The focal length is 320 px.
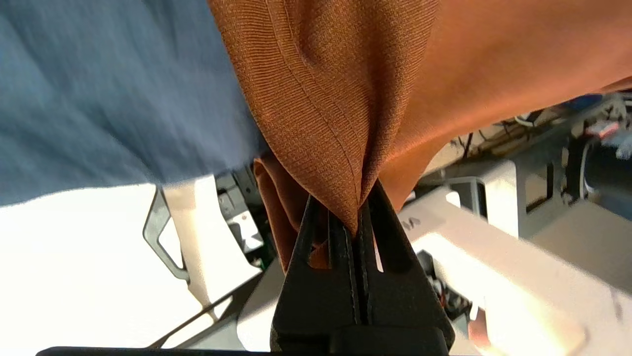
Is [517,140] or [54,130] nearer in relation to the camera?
[54,130]

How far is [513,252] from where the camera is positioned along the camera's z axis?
26.0 cm

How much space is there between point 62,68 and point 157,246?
53.3 cm

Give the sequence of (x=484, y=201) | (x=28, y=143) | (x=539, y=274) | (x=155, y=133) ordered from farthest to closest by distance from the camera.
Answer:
(x=484, y=201)
(x=539, y=274)
(x=155, y=133)
(x=28, y=143)

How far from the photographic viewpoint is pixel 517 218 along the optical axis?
0.407 metres

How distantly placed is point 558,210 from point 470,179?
0.185 m

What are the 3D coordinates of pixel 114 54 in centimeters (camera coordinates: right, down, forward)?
(-8.3, -5.3, 13.3)

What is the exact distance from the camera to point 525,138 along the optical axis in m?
0.398

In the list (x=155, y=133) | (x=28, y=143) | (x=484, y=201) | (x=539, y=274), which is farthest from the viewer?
(x=484, y=201)

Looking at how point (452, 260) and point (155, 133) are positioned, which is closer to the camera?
point (155, 133)

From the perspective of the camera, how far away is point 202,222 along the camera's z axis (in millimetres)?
574

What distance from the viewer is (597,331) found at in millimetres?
196

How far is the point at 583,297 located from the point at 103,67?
0.307 m

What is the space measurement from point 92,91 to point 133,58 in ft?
0.073

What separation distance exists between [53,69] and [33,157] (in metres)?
0.035

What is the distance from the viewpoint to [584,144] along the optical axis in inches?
15.73

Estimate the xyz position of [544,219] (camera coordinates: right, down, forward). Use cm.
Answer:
(31.4, 5.1, 43.7)

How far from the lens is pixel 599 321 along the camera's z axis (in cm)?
19.9

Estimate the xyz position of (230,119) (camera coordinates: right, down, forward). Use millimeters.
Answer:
(-51, -37, 190)

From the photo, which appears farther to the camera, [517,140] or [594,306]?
[517,140]

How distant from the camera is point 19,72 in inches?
4.62

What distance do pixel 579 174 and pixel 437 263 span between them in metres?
0.248

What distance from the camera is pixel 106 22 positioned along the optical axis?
0.125m
